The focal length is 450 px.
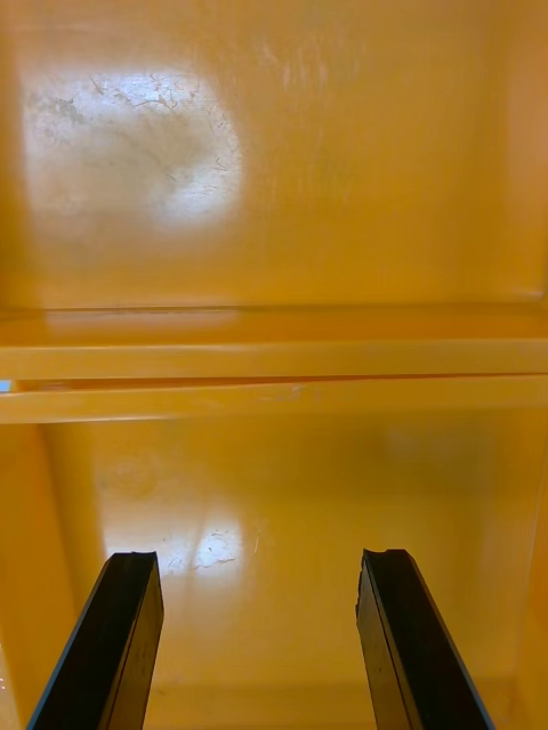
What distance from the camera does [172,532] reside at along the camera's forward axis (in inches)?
11.04

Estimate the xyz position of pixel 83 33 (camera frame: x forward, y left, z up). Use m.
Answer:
(0.211, 0.085, 0.153)

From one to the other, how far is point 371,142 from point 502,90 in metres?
0.068

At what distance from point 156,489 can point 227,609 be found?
9.9 cm

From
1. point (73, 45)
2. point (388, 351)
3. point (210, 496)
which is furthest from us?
point (210, 496)

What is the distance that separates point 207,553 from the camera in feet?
0.934

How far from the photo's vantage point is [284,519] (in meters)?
0.279

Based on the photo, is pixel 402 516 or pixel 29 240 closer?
pixel 29 240

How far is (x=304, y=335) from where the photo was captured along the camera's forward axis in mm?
196

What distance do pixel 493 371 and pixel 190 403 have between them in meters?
0.128

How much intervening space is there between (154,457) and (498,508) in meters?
0.215

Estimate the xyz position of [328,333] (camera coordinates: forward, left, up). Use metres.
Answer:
(0.197, -0.028, 0.009)

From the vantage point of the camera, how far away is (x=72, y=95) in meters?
0.218

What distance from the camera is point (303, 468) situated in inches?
10.63

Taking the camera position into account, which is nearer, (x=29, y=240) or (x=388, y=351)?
(x=388, y=351)

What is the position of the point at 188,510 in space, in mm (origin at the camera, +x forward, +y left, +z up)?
(277, 46, -97)

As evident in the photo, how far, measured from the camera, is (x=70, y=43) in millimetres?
212

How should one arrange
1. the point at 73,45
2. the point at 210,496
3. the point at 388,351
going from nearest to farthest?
the point at 388,351 < the point at 73,45 < the point at 210,496

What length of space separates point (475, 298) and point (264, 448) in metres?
0.146

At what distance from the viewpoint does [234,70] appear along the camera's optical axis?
0.707 ft

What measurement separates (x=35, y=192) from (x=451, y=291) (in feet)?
0.740

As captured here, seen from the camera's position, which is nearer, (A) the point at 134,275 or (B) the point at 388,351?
(B) the point at 388,351

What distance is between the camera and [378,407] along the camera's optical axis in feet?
0.627
